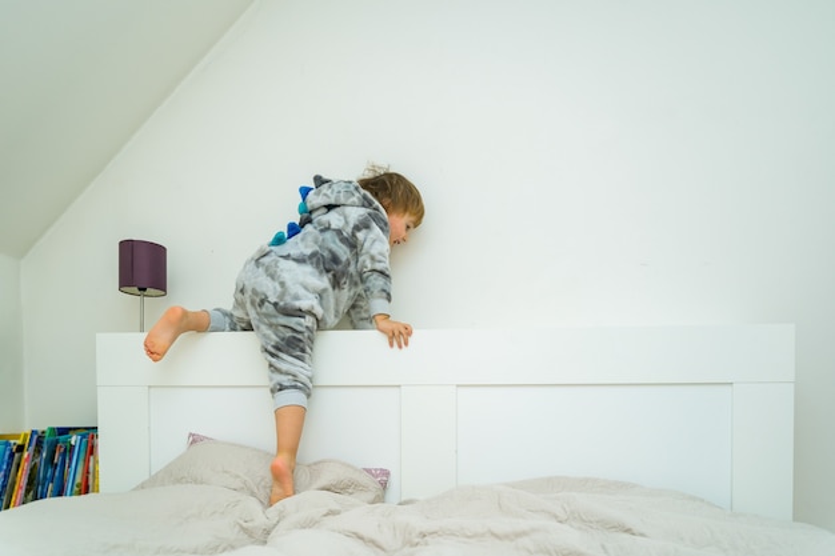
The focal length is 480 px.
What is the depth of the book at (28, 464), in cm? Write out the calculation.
Edges: (37, 430), (19, 505)
Actual size: about 21.0 cm
Apparent size = sqrt((37 - 19)^2 + (505 - 430)^2) = 77 px
Depth = focal length * actual size / apparent size = 480 * 21.0 / 77 = 130.9 cm
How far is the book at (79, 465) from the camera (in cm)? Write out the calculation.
Edges: (84, 433), (74, 494)
Actual size: about 16.9 cm
Apparent size = sqrt((84 - 74)^2 + (494 - 433)^2) = 62 px
Depth = focal length * actual size / apparent size = 480 * 16.9 / 62 = 130.8 cm
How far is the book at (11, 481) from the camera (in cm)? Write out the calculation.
Edges: (16, 443), (1, 510)
Actual size: about 18.5 cm
Apparent size = sqrt((16 - 1)^2 + (510 - 443)^2) = 69 px
Depth = focal length * actual size / apparent size = 480 * 18.5 / 69 = 128.7 cm
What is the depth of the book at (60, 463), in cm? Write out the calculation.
Edges: (67, 437), (55, 496)
Actual size: about 16.6 cm
Apparent size = sqrt((67 - 55)^2 + (496 - 437)^2) = 60 px
Depth = focal length * actual size / apparent size = 480 * 16.6 / 60 = 132.8 cm
